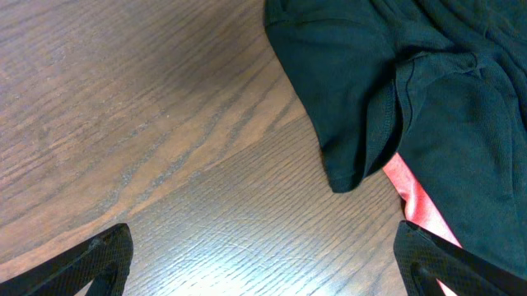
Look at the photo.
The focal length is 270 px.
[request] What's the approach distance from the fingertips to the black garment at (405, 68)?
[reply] 17.2 cm
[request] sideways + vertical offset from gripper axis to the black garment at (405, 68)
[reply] Right: 12.7 cm and up: 3.7 cm
